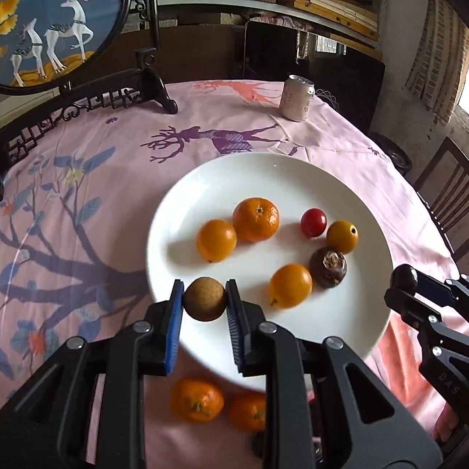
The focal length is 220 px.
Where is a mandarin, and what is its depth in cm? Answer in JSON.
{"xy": [256, 219], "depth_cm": 19.5}
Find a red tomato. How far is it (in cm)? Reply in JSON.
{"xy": [312, 223], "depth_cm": 20.8}
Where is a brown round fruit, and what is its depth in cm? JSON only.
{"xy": [204, 298], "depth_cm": 10.5}
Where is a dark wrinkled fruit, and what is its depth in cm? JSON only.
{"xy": [328, 266], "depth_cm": 18.1}
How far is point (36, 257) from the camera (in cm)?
20.8
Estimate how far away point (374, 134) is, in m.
1.014
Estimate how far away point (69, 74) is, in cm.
26.7
